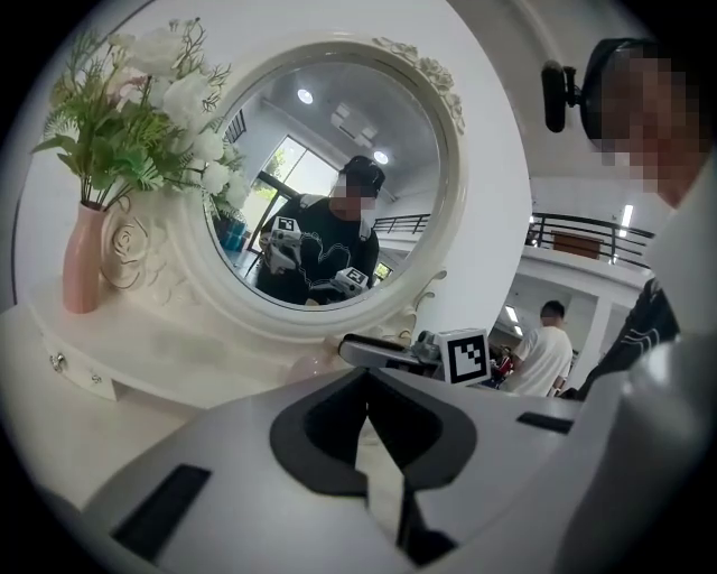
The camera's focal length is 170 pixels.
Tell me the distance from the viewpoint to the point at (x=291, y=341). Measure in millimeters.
269
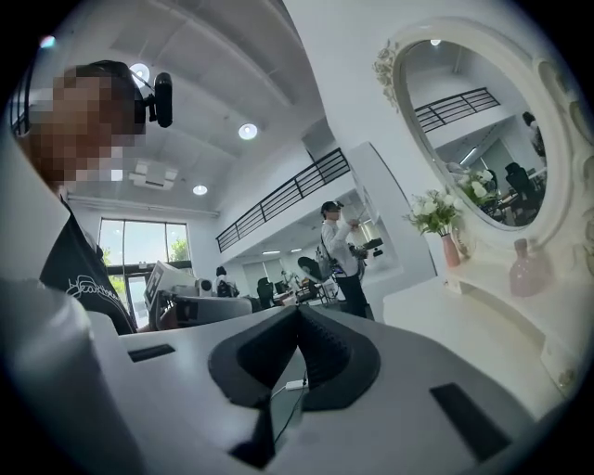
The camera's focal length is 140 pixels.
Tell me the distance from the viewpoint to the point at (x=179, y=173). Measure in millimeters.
4065
